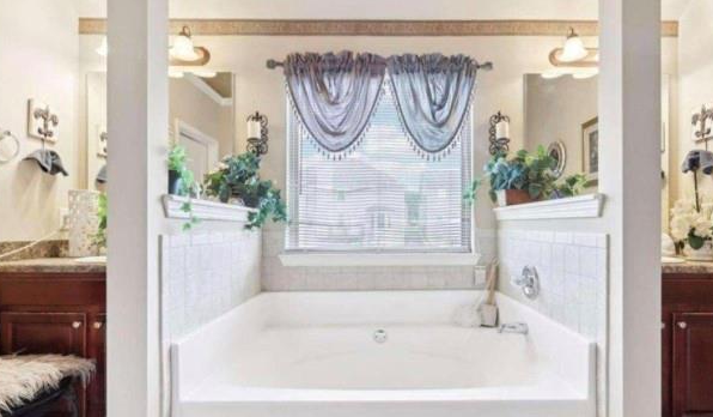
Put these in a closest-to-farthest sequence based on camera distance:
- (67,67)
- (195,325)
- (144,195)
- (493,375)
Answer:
1. (144,195)
2. (195,325)
3. (493,375)
4. (67,67)

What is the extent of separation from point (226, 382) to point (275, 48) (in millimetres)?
1972

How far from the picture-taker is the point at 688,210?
2358 millimetres

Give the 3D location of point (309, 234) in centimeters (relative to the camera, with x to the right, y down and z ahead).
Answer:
(-30, 16, 276)

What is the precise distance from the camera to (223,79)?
2739 mm

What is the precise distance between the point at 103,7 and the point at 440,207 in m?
2.43

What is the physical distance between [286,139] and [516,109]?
1.46m

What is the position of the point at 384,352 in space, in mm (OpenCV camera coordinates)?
(157, 813, 2500)

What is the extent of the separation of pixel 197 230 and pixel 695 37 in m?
3.02

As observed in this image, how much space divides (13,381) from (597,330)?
2082 mm

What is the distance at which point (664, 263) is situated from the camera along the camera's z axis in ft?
6.78

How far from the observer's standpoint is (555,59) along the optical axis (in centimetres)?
279

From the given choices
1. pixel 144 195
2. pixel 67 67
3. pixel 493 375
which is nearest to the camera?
pixel 144 195

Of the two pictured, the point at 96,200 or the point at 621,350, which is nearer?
the point at 621,350

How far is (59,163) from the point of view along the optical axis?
7.94 ft

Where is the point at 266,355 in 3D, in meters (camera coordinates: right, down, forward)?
(-0.47, 0.75, 2.27)

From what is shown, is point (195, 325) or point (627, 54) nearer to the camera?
point (627, 54)

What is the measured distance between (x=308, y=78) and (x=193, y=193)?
1.24 m

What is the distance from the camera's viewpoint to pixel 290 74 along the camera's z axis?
2691 millimetres

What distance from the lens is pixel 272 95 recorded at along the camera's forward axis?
2760 mm

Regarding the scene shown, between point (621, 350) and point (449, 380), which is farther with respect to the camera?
point (449, 380)

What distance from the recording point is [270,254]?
8.97 ft

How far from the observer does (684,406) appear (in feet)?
6.51
